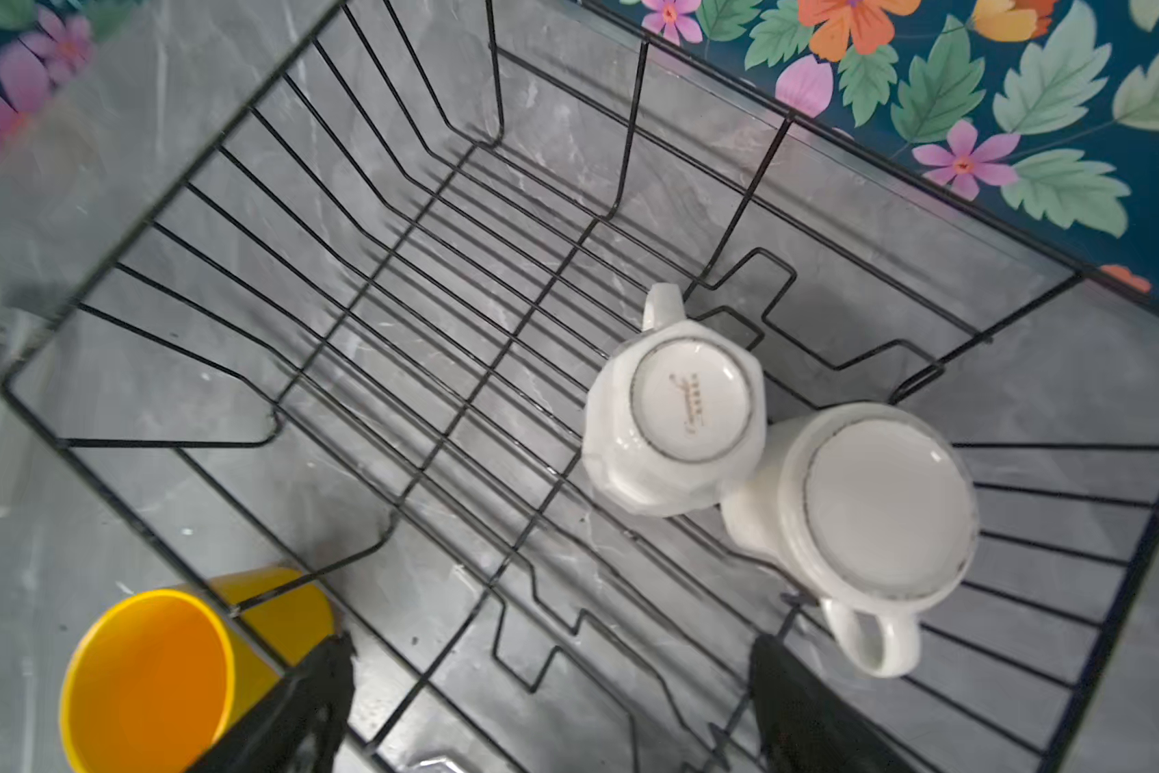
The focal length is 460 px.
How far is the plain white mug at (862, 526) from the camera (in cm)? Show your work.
Real span ≈ 8.1 cm
Edge pixels: (803, 585), (947, 444)
Span in pixels = sqrt((947 - 803)^2 + (585 - 444)^2) = 202 px
Distance from the camera = focal length * real span / span in pixels = 460 * 8.1 / 202 = 18.4 cm
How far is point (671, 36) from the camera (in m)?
0.393
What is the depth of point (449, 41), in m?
0.394
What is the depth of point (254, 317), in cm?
35.0
